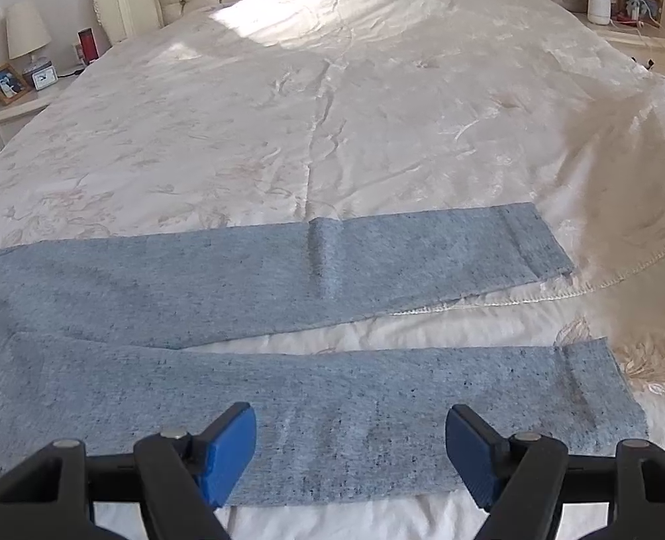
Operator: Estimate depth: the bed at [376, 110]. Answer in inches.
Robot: 36.1 inches
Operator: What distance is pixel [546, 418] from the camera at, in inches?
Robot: 14.9 inches
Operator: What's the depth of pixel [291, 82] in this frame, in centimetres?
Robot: 112.2 centimetres
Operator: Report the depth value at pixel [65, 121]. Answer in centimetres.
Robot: 117.6 centimetres
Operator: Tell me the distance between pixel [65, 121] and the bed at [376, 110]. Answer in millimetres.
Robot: 868 millimetres
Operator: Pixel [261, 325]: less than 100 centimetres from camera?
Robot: yes
